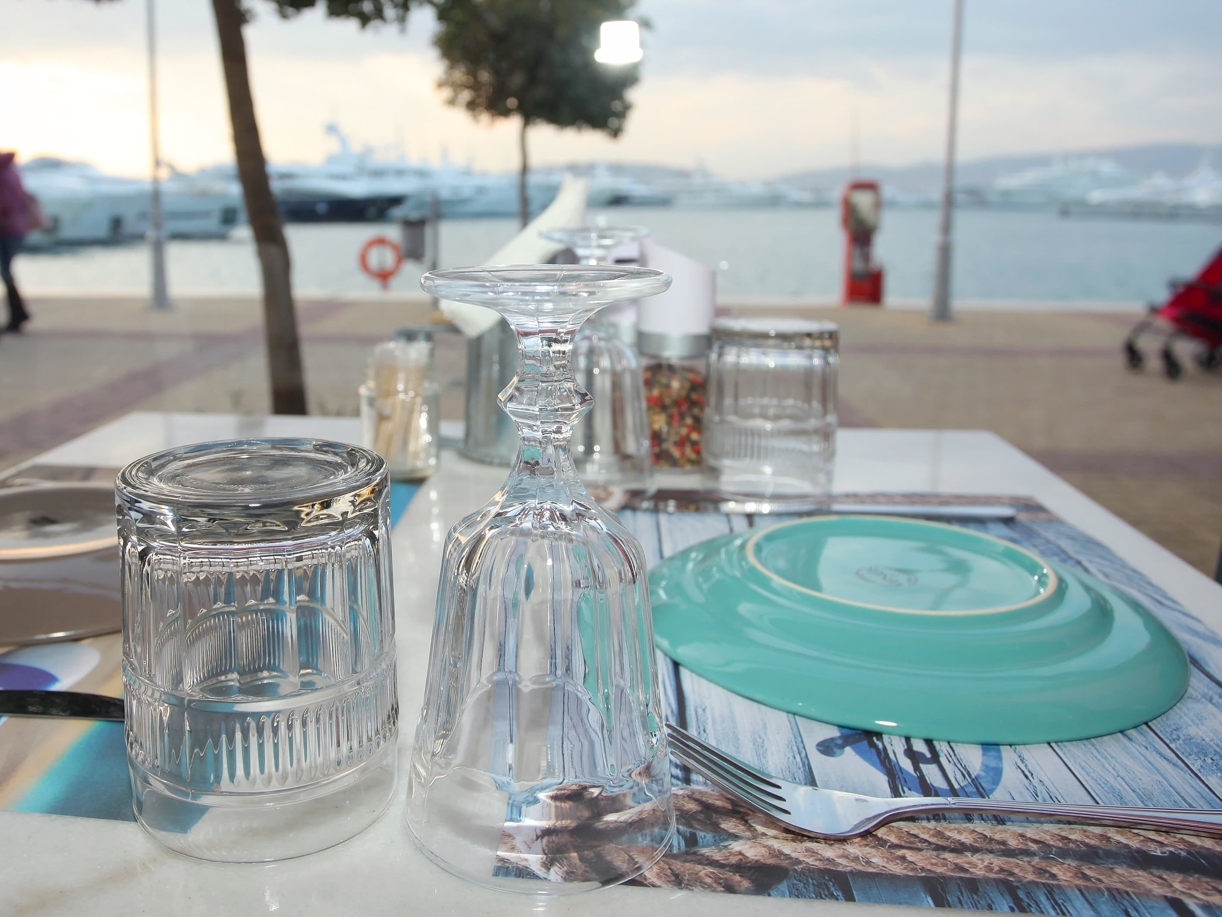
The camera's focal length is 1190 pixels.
[INFO] the upside down wine glass @ x=545, y=632 width (real) (centimetres): 6.4
[INFO] the turquoise plate maximum length (centimetres): 19.8
[INFO] the peppercorn spice jar @ x=675, y=356 size along longest axis (centimetres): 12.6
